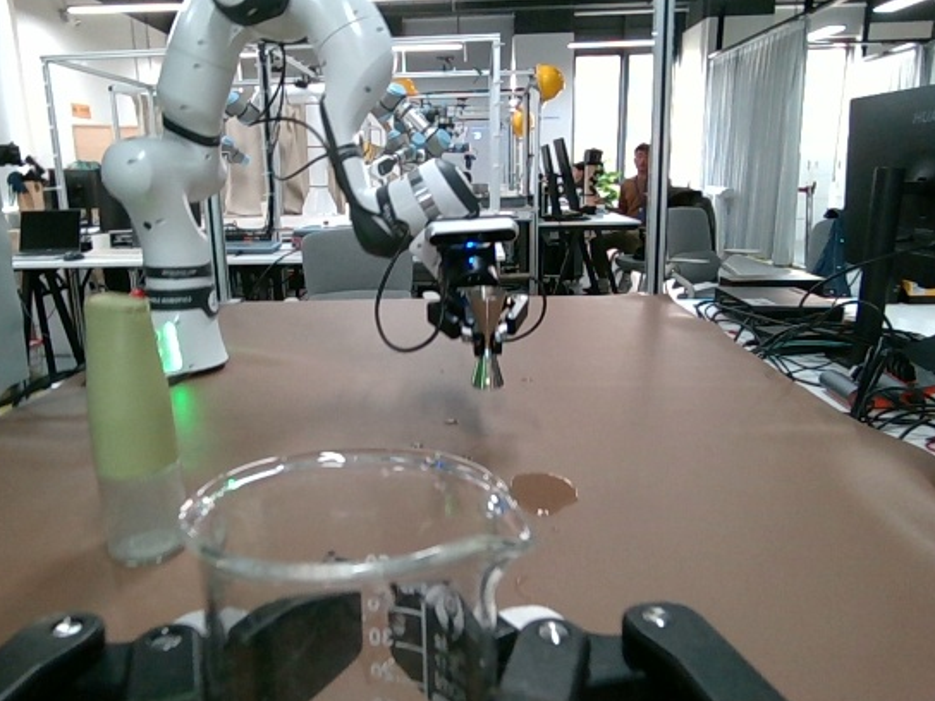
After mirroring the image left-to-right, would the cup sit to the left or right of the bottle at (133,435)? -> left
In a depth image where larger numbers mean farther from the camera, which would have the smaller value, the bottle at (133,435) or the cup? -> the cup
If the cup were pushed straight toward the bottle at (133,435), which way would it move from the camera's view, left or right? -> left
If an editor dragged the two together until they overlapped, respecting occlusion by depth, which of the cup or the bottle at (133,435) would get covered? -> the bottle
